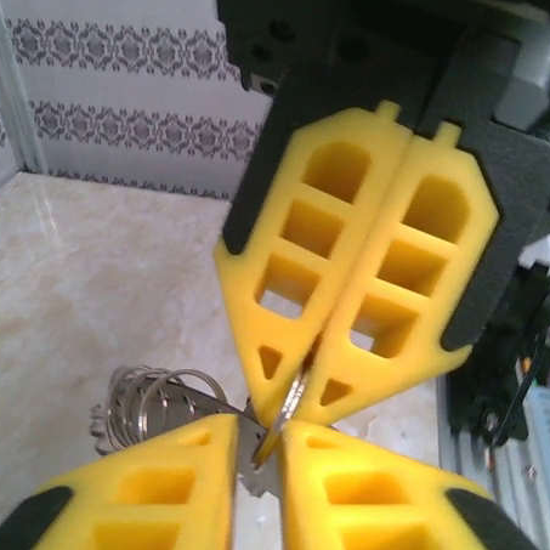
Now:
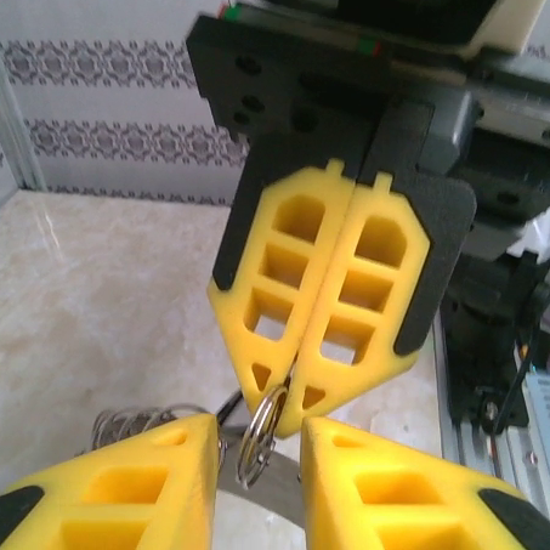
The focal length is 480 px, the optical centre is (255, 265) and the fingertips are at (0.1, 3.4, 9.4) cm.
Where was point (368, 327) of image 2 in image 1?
[410, 312]
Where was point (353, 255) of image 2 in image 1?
[401, 222]
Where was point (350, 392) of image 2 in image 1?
[382, 391]
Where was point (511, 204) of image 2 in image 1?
out of view
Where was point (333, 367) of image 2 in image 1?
[364, 358]
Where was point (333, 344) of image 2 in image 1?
[358, 331]
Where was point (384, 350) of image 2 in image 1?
[428, 342]
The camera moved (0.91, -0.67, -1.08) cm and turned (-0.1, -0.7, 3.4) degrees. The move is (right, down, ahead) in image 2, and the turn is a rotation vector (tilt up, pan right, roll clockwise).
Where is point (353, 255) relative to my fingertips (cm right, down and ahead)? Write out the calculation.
Same point in image 1: (401, 222)
Lens distortion: small
Without the rotation = (401, 222) rotated by (0.1, 0.7, -3.4) degrees = (405, 212)
Disparity in x = 405 - 353 = 52 px
Pixels from centre = 405 - 255 = 150 px
Depth = (focal length * move right - pixels from centre * move ahead) / disparity = (480 * 0.91 - 150 * (-1.08)) / 52 = (436.8 - (-162)) / 52 = 598.8 / 52 = 11.5 cm
Right of the camera = (x - centre x) * depth / focal length = (353 - 255) * 11.5 / 480 = 2.3 cm
Down from the camera = (y - centre y) * depth / focal length = (255 - 265) * 11.5 / 480 = -0.2 cm
Offset = (right, down, depth) - fingertips = (2.3, -0.2, 11.5) - (0.1, 3.4, 9.4) = (2.2, -3.6, 2.1) cm
Is that point where the fingertips would close? no
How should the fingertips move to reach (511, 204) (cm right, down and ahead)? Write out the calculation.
Same point in image 1: out of view, so can't triangulate
Depth ~ 13.5 cm
Right of the camera = (x - centre x) * depth / focal length = (511 - 255) * 13.5 / 480 = 7.2 cm
Down from the camera = (y - centre y) * depth / focal length = (204 - 265) * 13.5 / 480 = -1.7 cm
Offset = (right, down, depth) - fingertips = (7.2, -1.7, 13.5) - (0.1, 3.4, 9.4) = (7.1, -5.1, 4.1) cm
Is that point where the fingertips would close? no
